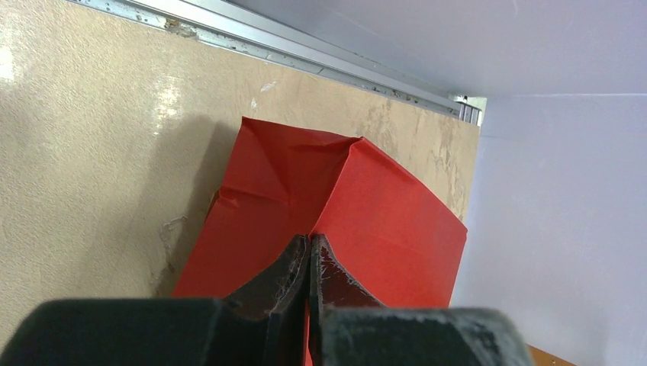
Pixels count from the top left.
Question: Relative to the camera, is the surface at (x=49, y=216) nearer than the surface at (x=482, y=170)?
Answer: yes

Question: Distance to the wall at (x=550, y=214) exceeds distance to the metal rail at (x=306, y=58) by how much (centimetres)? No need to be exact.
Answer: 21 centimetres

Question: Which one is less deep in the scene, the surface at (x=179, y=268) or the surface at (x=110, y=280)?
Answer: the surface at (x=110, y=280)

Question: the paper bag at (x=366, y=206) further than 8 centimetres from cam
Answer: yes

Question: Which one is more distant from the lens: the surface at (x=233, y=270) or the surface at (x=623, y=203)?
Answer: the surface at (x=623, y=203)

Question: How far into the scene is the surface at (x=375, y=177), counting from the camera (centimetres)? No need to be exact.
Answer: 19 centimetres

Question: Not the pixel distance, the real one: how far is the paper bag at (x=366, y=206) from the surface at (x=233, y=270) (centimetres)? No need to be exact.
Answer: 8 centimetres

